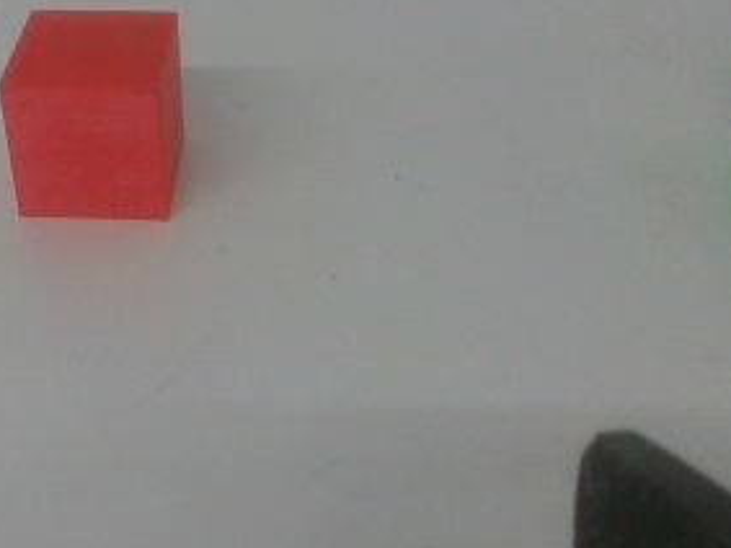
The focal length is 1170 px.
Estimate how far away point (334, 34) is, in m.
0.479
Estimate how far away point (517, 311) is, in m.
0.336
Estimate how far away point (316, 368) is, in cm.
32.1
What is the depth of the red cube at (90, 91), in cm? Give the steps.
Actual span ≈ 6.8 cm
Edges: (90, 11), (90, 218)
Span in the image = 218 - 11 = 207 px
Depth = focal length · actual span / span in the image = 1170 · 6.8 / 207 = 38.4 cm
